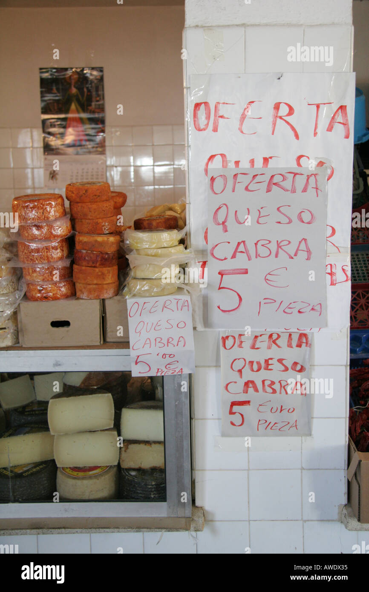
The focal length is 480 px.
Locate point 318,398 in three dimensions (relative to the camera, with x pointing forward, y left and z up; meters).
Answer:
(1.66, -0.46, -0.35)

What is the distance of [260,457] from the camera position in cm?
169

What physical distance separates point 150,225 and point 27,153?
235cm

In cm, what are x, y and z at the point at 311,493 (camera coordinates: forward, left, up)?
(170, -45, -70)

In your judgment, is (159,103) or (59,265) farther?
(159,103)

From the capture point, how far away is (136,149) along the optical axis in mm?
3656

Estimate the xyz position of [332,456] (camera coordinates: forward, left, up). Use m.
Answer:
(1.69, -0.52, -0.57)

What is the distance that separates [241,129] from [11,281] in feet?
2.95

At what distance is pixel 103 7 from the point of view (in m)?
3.51

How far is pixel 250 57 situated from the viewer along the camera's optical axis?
1503mm

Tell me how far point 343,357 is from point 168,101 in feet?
8.69

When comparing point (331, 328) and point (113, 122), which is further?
point (113, 122)

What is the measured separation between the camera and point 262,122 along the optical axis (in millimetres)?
1513

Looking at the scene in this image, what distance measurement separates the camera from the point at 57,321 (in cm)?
170

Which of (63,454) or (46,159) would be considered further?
(46,159)

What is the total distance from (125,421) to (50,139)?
2644 mm

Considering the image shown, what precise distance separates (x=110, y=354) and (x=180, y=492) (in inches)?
20.9

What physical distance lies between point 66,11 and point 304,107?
109 inches

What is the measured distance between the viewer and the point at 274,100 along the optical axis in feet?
4.93

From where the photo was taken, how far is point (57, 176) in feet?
12.1

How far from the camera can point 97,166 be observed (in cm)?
367
